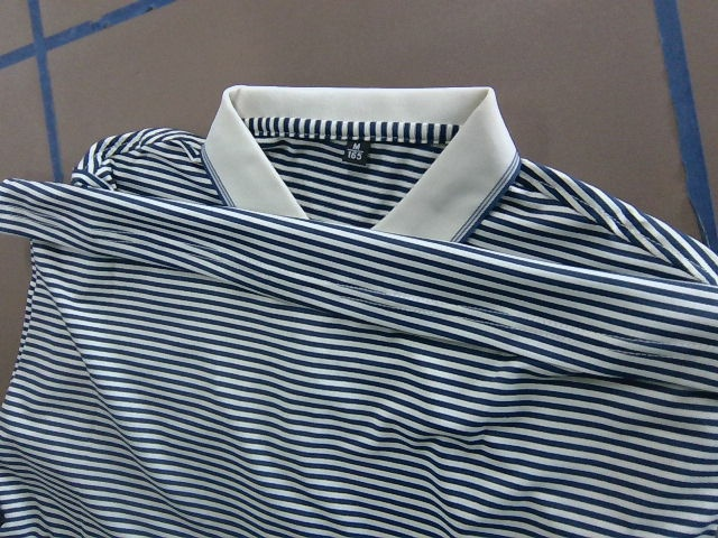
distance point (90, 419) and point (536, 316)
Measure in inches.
12 inches

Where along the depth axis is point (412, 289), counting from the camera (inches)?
11 inches

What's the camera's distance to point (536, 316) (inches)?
11 inches

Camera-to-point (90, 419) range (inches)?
14 inches

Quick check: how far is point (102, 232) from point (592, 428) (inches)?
12 inches

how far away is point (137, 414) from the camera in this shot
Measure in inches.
14 inches

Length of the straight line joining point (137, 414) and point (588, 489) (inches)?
11 inches

